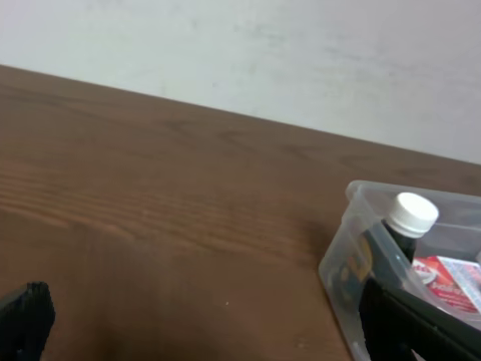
The round white cap lies ahead of the gripper tips, along the gripper axis, by 13 centimetres.
Compared with the fingertips, the round white cap sits off to the side by 16 centimetres to the right.
From where the picture was taken, the container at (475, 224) is about 33 centimetres away.
The lateral correction needed for the container is to the right.
